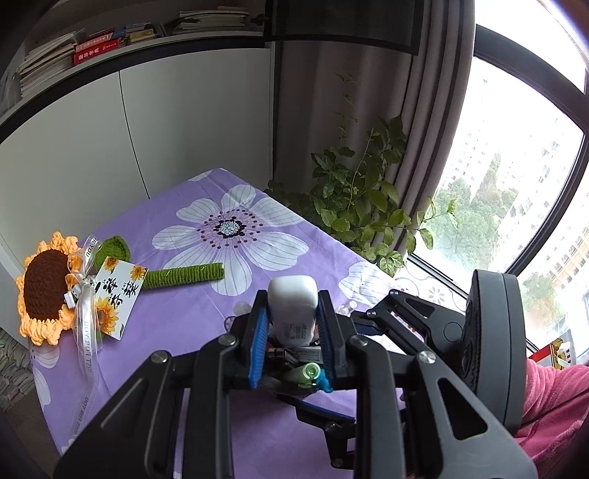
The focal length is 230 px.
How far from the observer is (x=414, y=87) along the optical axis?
1.519 feet

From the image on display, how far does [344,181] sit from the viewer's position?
54.4cm

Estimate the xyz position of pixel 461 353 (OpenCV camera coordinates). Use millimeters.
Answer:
(97, 65, 93)

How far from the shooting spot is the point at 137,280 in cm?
24.4

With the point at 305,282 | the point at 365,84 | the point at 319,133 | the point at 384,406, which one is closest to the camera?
the point at 384,406

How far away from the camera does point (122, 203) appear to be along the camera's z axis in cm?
52.6

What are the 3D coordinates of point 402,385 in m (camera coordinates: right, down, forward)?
(0.040, 0.054, 0.065)

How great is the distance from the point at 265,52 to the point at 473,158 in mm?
835

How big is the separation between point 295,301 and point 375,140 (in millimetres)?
637

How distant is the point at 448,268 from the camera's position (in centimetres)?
99.0

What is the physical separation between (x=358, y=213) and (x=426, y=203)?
0.778 ft

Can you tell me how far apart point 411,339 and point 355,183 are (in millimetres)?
586

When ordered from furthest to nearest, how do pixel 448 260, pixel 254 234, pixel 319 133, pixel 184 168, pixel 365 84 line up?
pixel 448 260, pixel 319 133, pixel 184 168, pixel 365 84, pixel 254 234

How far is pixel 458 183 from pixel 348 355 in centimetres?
94.4

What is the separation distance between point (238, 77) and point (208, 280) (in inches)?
26.10

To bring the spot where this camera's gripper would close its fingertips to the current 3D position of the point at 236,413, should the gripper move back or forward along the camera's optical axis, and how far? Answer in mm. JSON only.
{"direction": "forward", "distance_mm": 45}

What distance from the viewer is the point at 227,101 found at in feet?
2.026

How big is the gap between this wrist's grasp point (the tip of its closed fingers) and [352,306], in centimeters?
17.2

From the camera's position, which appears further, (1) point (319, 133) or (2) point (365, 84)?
(1) point (319, 133)

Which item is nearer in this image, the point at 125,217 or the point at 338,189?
the point at 125,217

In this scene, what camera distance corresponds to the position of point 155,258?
12.08 inches

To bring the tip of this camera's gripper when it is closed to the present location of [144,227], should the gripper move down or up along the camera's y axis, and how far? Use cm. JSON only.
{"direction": "up", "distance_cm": 6.1}

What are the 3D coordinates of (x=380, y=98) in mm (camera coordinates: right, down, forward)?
(260, -436, 556)

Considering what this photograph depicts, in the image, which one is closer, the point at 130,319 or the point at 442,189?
the point at 130,319

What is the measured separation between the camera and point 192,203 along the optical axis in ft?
1.340

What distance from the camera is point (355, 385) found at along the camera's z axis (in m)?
0.068

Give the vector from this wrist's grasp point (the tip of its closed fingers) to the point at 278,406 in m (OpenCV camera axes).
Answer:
(-0.017, 0.135, 0.056)
